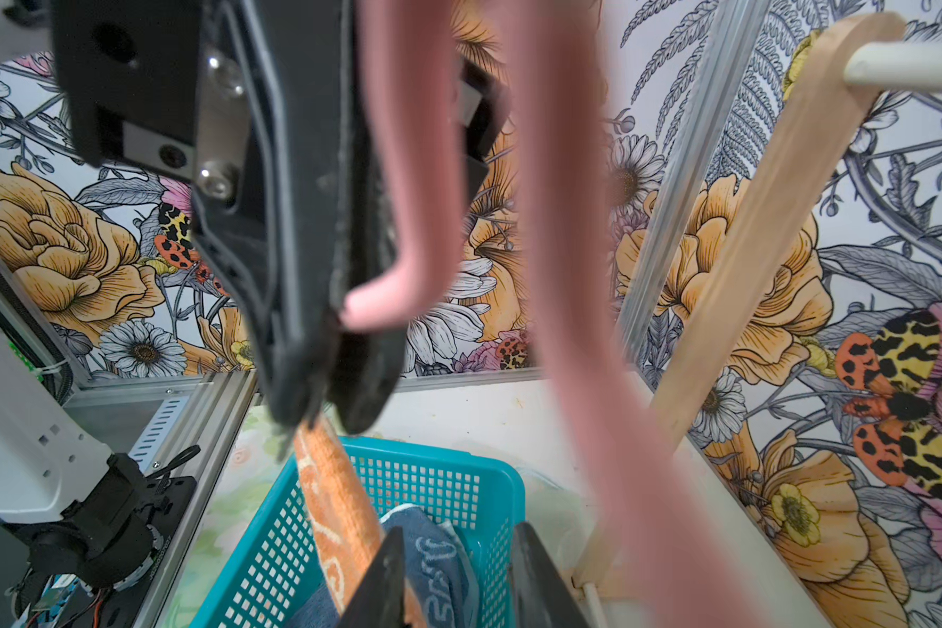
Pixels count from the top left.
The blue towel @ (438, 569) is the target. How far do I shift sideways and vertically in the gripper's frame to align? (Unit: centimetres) left: 2.4 centimetres / down: 29.1 centimetres
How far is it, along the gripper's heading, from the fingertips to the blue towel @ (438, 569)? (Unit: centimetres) 17.4 centimetres
